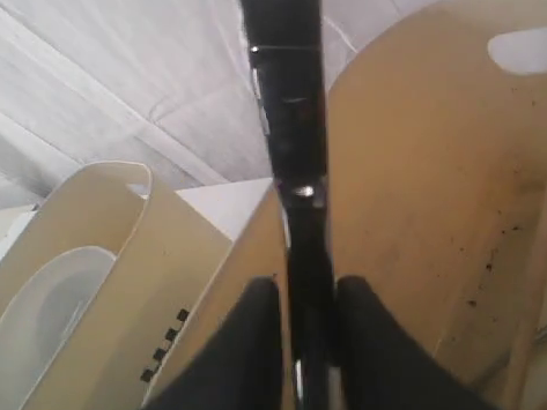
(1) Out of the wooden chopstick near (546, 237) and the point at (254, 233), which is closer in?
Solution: the point at (254, 233)
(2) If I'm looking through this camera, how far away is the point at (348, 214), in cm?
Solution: about 28cm
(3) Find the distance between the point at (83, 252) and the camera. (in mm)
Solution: about 400mm
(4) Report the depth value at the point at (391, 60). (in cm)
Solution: about 27cm
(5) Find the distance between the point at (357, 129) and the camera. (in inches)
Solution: about 11in
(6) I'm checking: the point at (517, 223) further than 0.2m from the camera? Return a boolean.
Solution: true
